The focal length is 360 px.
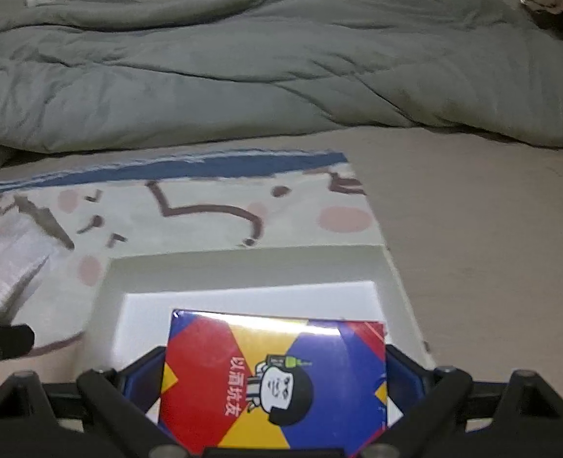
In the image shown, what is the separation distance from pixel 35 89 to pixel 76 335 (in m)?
0.554

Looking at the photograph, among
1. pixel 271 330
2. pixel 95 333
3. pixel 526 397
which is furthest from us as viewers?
pixel 95 333

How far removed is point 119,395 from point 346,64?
0.682 m

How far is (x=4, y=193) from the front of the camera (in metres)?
0.453

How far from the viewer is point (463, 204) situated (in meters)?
0.510

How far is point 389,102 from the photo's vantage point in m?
0.667

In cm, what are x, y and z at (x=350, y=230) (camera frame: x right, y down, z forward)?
(8.1, 0.1, 42.2)

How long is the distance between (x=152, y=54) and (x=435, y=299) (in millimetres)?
662

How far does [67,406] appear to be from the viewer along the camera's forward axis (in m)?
0.073

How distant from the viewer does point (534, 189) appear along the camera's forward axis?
1.825 feet

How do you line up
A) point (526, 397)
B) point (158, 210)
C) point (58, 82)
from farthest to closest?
point (58, 82), point (158, 210), point (526, 397)

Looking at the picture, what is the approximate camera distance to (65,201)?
1.450 ft

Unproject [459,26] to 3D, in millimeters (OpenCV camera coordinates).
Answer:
(495, -578, 809)

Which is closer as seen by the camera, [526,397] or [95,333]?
[526,397]

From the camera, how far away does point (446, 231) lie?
1.502 ft

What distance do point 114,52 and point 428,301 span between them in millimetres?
747

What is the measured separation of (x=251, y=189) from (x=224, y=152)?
132mm

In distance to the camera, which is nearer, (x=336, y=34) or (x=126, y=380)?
(x=126, y=380)

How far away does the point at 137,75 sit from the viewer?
619mm

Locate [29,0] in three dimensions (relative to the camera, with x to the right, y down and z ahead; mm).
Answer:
(-713, -682, 692)

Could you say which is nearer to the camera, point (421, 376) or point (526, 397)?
point (526, 397)

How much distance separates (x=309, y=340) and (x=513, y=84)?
854 mm

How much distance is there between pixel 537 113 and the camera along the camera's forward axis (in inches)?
26.17
